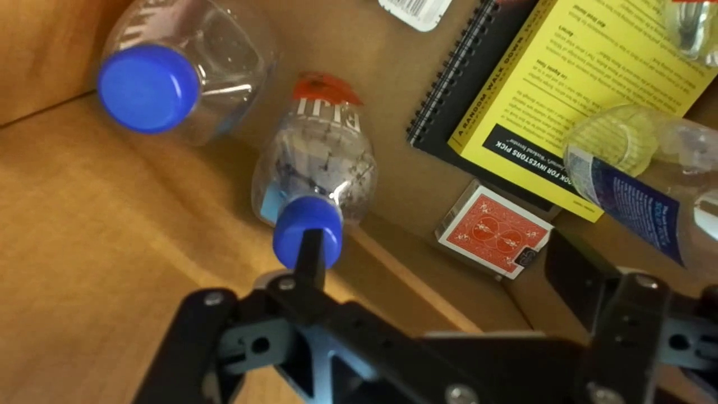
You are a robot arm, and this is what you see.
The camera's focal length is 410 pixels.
Please give distance of the dark blue label at 645,196 from the black spiral notebook at 449,106.
1: 0.153 m
2: 0.481 m
3: 0.271 m
1
How wide is the red card deck at 493,230, for grasping purposes?
1: 0.016 m
2: 0.033 m
3: 0.132 m
4: 0.066 m
4
Which is at a greater distance from the camera, the red card deck at 493,230 or the dark blue label at 645,196?
1: the dark blue label
2: the red card deck
2
